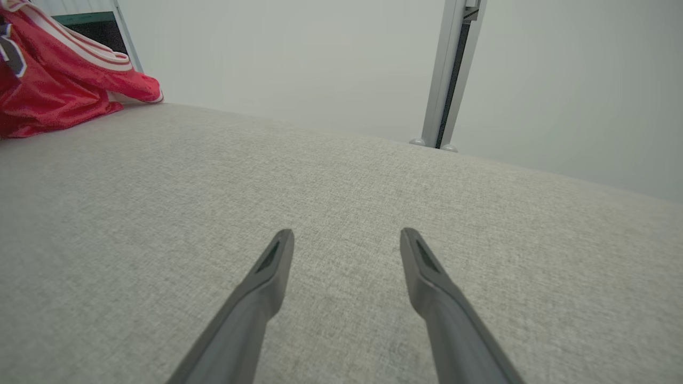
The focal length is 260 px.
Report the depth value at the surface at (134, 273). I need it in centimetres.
About 13.1 centimetres from the camera.
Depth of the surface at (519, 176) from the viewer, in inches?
It's about 9.2 inches away.
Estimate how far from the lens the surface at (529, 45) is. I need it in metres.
Estimated at 0.436 metres.
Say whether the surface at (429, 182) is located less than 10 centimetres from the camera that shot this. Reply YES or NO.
NO
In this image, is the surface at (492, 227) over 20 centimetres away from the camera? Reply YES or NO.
NO
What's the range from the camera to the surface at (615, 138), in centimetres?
I'd estimate 44.9 centimetres.
